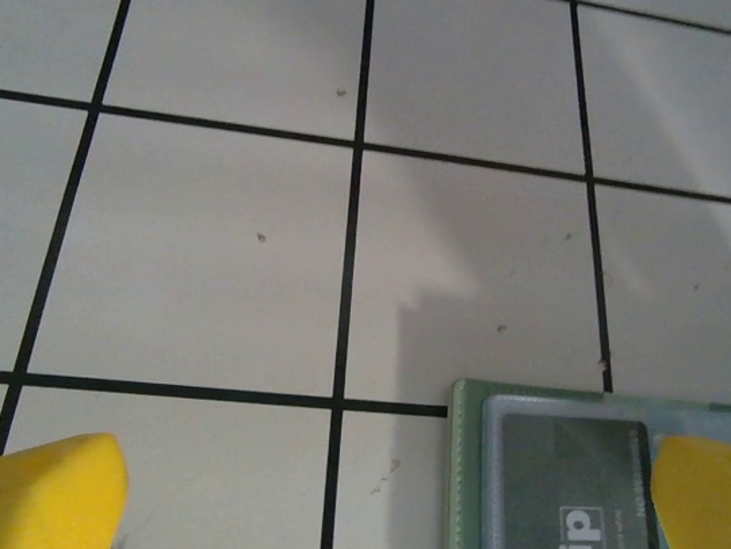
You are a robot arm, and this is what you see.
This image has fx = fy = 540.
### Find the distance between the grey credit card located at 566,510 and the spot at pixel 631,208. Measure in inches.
5.0 in

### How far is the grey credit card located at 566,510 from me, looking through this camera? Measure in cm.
17.0 cm

